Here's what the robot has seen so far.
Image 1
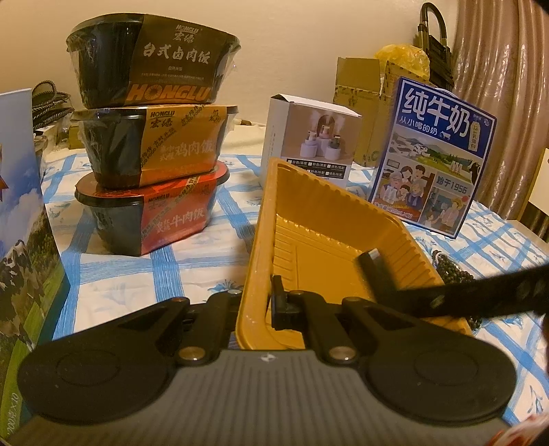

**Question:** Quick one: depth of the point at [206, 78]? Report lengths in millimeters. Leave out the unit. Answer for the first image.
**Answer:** 246

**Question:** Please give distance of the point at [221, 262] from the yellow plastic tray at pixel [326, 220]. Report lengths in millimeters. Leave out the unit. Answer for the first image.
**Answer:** 151

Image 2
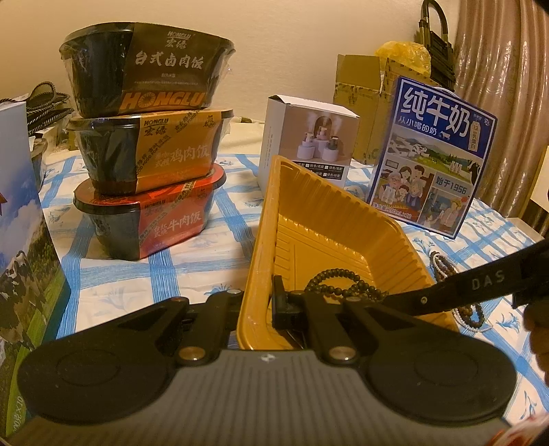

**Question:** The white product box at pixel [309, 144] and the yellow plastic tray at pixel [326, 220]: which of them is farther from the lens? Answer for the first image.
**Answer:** white product box

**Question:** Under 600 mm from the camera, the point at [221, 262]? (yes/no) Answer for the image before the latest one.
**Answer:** yes

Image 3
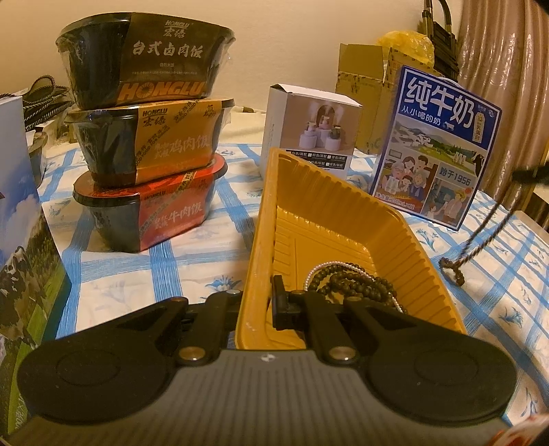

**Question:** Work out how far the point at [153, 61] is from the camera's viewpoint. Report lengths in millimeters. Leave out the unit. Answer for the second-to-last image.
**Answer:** 189

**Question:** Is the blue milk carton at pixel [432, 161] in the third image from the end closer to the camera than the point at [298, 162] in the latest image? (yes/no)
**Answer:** no

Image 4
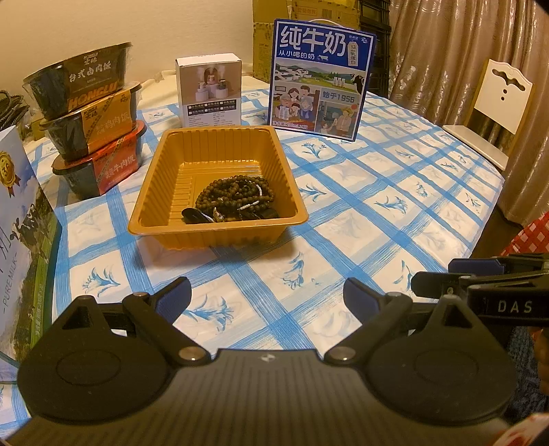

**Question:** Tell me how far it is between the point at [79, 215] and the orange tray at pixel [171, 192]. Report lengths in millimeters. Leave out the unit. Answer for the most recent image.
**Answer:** 178

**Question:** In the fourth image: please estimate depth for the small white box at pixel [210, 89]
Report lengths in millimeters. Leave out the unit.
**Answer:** 489

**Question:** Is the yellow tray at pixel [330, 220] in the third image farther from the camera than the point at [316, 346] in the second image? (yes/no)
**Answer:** yes

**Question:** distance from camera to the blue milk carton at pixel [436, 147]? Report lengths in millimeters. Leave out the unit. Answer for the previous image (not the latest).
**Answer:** 398

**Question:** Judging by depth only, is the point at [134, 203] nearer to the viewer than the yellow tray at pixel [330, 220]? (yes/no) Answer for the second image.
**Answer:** yes

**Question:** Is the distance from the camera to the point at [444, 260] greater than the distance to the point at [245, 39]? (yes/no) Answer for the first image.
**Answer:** no

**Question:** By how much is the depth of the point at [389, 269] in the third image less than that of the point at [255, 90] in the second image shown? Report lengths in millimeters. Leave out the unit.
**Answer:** 808

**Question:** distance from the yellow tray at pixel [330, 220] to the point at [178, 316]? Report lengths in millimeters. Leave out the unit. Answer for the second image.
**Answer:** 285

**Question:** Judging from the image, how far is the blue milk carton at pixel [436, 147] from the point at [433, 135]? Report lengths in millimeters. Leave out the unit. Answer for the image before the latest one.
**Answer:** 26

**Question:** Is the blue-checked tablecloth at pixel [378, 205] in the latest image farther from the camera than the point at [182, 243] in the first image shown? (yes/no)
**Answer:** yes

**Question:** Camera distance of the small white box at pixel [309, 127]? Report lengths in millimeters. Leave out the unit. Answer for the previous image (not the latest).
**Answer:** 377

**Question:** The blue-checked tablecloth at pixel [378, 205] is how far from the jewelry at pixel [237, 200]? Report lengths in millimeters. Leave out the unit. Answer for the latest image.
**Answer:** 242

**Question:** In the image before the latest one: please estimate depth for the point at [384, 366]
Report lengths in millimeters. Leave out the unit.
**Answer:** 51

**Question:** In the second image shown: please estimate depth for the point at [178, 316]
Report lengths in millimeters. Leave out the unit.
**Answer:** 83

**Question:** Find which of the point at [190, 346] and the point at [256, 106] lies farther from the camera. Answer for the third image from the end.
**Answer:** point at [256, 106]

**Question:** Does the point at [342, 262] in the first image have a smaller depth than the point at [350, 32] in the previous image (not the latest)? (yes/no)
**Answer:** yes

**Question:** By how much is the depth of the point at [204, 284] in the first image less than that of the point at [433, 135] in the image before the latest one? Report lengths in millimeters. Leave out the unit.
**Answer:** 133

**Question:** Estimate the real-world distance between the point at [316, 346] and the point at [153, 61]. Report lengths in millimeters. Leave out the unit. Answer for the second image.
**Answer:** 252

